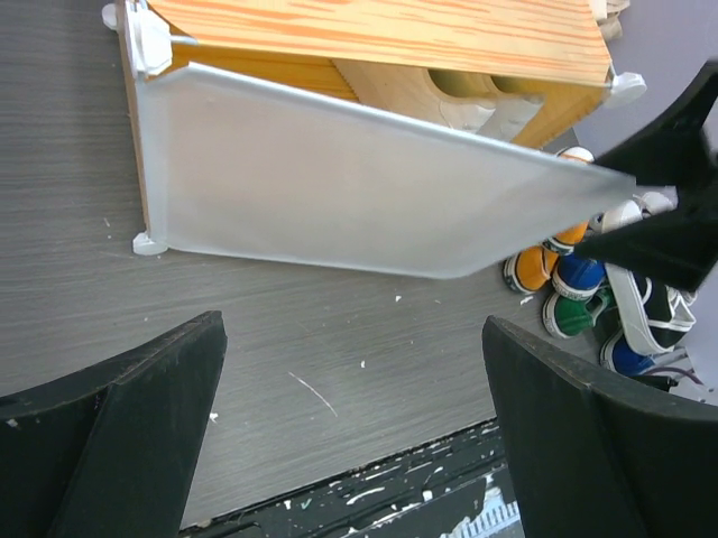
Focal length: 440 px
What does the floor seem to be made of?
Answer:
It looks like grey wood or wood-effect boards.
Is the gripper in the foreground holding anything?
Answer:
No, there is nothing between its two dark fingers.
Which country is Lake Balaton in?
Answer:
Hungary
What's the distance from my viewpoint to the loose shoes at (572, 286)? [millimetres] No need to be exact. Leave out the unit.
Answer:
670
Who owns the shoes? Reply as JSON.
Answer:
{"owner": null, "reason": "can't tell from the photo"}
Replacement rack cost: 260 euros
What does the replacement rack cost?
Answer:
260 euros
